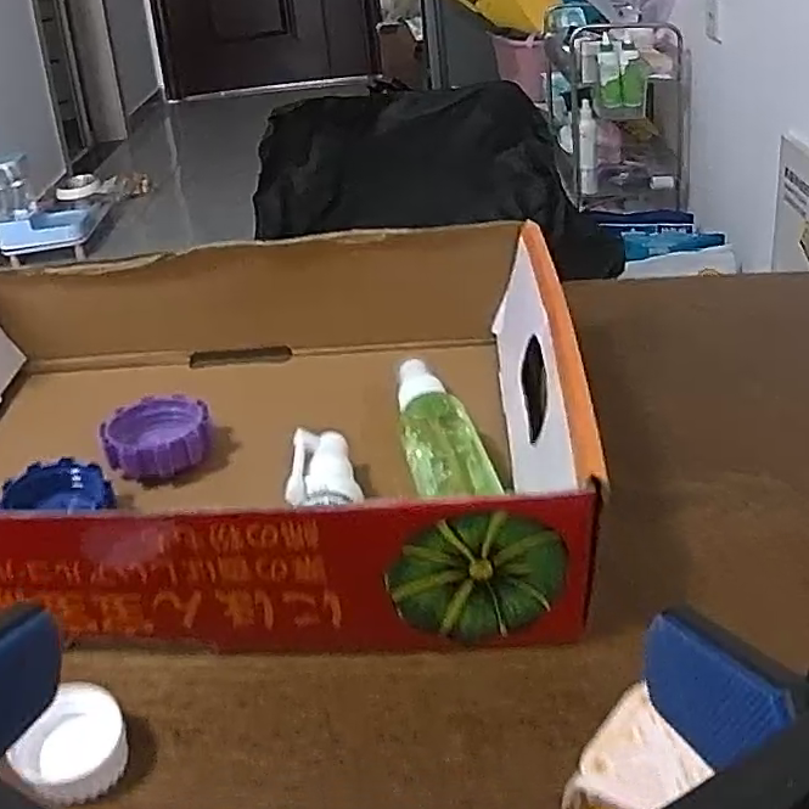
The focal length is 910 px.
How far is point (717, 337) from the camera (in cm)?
47.8
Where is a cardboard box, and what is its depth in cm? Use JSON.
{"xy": [159, 594], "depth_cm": 30.1}
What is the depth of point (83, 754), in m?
0.265
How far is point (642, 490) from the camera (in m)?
0.373
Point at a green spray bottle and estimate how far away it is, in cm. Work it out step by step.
Position in the image: (442, 438)
Edges: (404, 453), (471, 419)
Size in pixels = sqrt((471 - 404)^2 + (453 - 419)^2) = 75 px
Real size ≈ 3.3 cm
Depth = focal length * real size / size in pixels = 910 * 3.3 / 75 = 40.0 cm
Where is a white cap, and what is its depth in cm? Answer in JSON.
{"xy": [68, 742], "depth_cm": 26.9}
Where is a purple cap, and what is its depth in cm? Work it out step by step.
Position in the image: (166, 438)
Edges: (103, 457), (213, 421)
Size in pixels = sqrt((213 - 103)^2 + (457 - 421)^2) = 116 px
Real size ≈ 5.4 cm
Depth = focal length * real size / size in pixels = 910 * 5.4 / 116 = 42.4 cm
